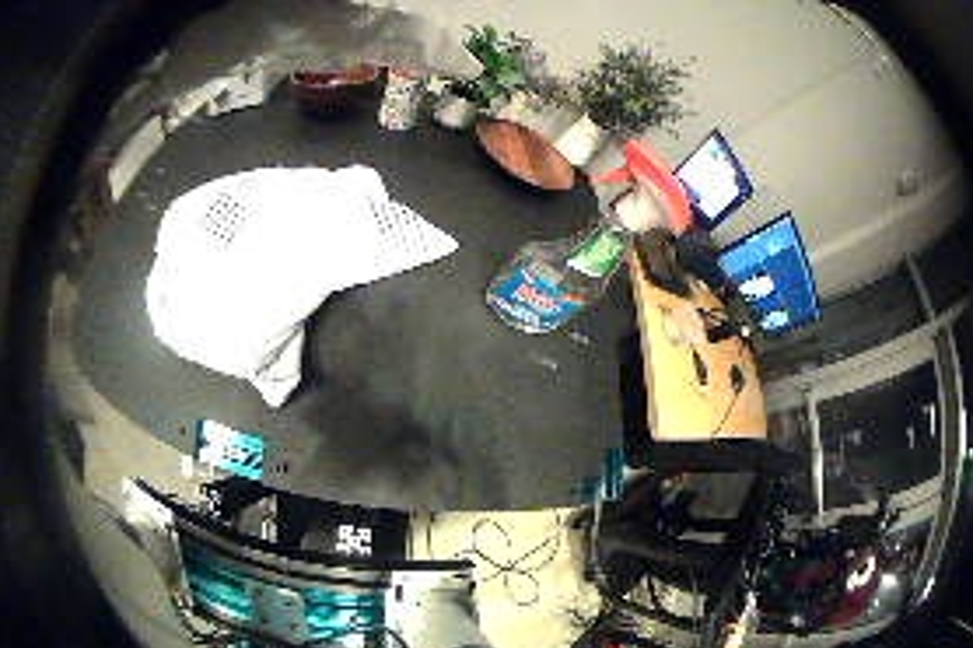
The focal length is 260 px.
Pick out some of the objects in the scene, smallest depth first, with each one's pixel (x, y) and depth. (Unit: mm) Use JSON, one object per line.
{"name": "red cap", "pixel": [645, 166], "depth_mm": 166}
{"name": "clear spray bottle", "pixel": [544, 285], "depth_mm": 295}
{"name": "brown wooden bowl", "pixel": [523, 152], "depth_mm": 508}
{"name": "computer monitor", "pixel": [715, 180], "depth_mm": 567}
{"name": "wooden desk", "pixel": [698, 390], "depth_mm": 677}

